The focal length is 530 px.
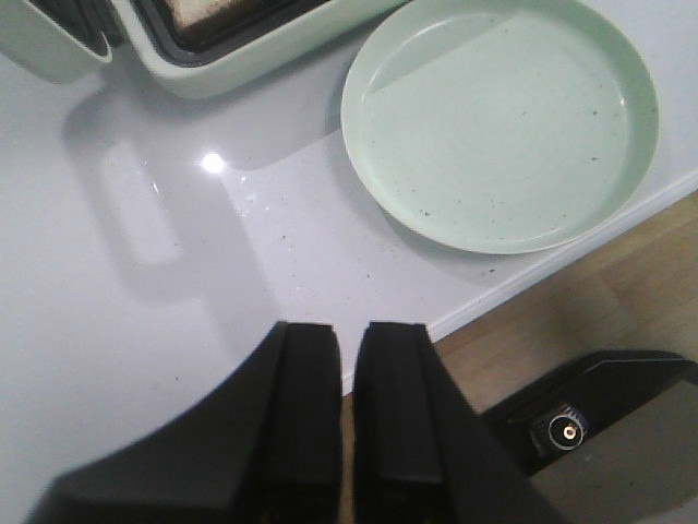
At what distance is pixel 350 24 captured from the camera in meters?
0.33

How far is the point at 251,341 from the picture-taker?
31.5 cm

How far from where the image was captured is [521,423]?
34.41 inches

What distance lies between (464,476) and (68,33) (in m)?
0.25

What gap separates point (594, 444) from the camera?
0.78 m

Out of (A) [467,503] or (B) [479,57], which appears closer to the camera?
(A) [467,503]

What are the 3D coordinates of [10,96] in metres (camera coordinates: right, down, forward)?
(-0.241, -0.100, 0.383)

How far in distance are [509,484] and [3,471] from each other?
340mm

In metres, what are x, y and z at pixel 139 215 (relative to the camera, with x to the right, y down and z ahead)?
(-0.136, -0.014, 0.346)

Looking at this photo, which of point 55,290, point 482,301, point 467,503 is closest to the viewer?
point 467,503

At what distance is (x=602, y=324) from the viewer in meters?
1.03

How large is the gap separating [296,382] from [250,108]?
298mm

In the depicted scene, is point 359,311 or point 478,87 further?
point 478,87

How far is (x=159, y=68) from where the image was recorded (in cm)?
30.7

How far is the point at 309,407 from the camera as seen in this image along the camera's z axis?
8.4cm

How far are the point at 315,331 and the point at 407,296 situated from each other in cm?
20.9

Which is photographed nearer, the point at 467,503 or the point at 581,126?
the point at 467,503

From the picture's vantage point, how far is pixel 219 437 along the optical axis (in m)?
0.07

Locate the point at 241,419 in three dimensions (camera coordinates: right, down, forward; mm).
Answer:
(-15, 26, 76)

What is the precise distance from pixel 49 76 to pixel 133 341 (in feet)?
0.51

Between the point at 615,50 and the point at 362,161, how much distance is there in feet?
0.56

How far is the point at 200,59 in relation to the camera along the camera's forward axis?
30.7cm

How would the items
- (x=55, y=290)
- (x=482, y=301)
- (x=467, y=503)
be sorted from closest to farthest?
(x=467, y=503) < (x=482, y=301) < (x=55, y=290)
